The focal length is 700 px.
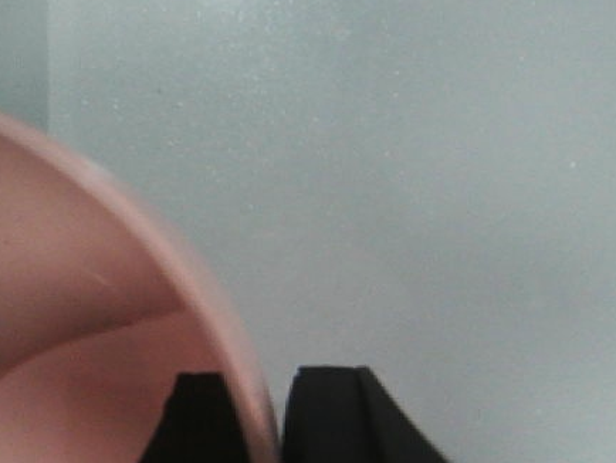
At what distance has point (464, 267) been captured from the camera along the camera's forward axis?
0.213m

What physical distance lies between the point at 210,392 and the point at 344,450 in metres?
0.023

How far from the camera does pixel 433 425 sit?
0.691 ft

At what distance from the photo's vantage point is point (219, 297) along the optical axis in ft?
0.711

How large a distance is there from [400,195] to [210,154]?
0.210 ft

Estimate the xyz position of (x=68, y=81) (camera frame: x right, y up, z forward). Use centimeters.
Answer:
(-8.6, 5.4, 24.7)

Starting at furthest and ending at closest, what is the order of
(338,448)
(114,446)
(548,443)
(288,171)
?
(288,171), (548,443), (114,446), (338,448)

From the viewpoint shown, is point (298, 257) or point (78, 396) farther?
point (298, 257)

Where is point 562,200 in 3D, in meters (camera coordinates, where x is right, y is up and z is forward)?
(0.074, 0.009, 0.210)

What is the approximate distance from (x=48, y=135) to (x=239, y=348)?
10.6cm

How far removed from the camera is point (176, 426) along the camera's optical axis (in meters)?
0.096

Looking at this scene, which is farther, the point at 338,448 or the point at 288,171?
the point at 288,171

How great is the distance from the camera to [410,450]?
0.293ft

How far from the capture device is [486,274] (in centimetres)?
21.2

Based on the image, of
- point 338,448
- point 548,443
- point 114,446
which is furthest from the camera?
point 548,443

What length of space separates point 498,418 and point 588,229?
0.060m

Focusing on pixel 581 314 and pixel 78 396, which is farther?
pixel 581 314

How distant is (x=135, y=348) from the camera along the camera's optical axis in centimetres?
14.8

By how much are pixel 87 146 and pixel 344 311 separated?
106 mm

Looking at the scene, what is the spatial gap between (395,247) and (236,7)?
0.098 metres

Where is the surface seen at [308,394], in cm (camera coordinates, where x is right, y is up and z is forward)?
(0.0, -2.5, 10.7)

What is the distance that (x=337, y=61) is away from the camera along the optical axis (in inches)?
8.95

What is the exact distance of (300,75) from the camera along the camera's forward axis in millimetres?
229
